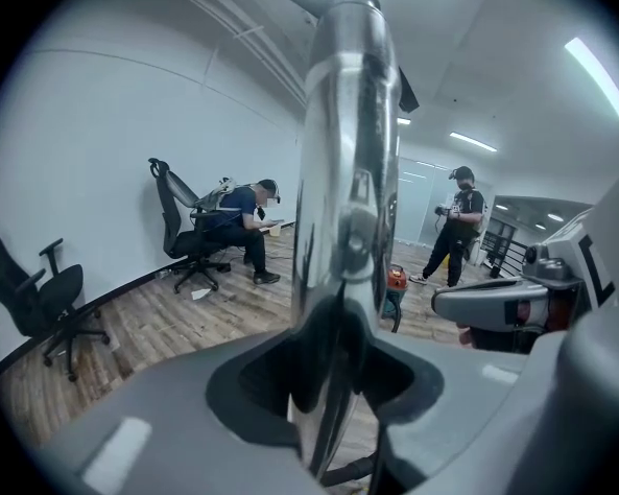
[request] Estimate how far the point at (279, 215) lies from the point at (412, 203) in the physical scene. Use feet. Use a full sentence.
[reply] The segment joining the point at (412, 203) and the point at (279, 215) has a length of 12.3 feet.
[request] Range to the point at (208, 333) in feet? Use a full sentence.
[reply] The z-distance from the camera to the point at (208, 333) is 3.1 feet.
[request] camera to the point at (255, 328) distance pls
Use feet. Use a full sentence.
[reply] The distance between the lens and the point at (255, 328) is 3.5 feet.
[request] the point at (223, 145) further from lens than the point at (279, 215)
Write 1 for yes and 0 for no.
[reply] 0
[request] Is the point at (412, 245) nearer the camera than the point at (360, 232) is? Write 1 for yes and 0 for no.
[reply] 0
